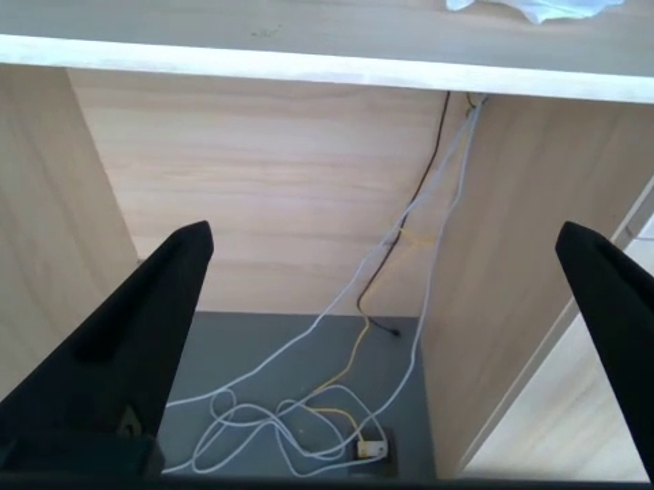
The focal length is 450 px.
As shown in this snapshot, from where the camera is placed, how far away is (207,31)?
31.5 centimetres

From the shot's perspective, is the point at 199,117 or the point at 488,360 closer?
the point at 488,360

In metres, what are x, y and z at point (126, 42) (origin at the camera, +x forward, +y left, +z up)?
(0.290, 0.124, 0.125)

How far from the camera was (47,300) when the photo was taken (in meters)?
0.823

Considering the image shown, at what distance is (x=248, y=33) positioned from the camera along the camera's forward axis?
1.038ft

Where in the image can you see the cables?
(327,407)

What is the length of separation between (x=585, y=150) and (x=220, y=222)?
0.829 metres

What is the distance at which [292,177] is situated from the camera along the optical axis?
3.276ft

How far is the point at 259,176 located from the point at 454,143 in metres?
0.419

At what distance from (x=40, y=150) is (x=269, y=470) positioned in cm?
82.2

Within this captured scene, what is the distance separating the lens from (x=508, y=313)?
2.186ft

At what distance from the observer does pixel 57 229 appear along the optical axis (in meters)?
0.850

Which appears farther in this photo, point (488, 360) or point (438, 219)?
point (438, 219)

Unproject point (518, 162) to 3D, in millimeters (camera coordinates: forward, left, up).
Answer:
(657, -287, 122)

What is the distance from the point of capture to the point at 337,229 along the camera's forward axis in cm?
109.8

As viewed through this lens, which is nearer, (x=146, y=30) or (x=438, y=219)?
(x=146, y=30)

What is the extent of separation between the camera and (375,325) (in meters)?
1.294

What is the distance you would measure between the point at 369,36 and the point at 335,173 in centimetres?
66.5
